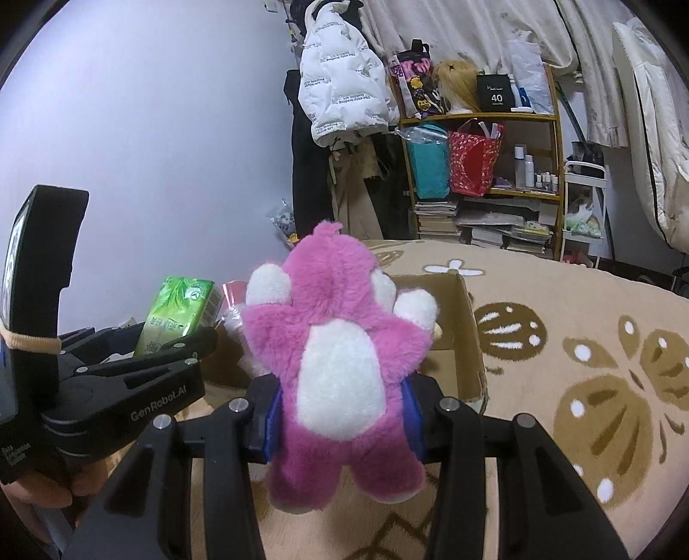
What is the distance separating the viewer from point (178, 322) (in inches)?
6.32

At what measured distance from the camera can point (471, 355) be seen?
0.19 meters

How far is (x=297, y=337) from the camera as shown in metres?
0.09

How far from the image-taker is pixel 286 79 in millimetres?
910

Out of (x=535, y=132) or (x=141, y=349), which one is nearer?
(x=141, y=349)

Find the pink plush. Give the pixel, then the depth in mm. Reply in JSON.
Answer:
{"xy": [340, 358], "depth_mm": 91}

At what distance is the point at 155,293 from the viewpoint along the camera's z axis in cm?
93.3

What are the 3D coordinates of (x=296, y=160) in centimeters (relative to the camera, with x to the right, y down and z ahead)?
(-21.6, -56.8, 110.0)

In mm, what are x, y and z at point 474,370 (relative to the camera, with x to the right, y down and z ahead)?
(94, 61, 169)

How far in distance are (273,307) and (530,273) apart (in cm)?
47.8

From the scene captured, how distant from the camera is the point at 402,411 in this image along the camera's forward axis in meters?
0.09

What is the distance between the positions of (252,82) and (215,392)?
4.734 feet

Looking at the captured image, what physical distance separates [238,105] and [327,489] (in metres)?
1.43

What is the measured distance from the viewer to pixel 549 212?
855mm

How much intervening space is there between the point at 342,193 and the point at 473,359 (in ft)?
3.62

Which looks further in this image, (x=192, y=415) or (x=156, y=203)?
(x=156, y=203)

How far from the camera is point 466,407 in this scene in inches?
2.83

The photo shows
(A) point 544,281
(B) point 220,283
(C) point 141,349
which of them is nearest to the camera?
(C) point 141,349
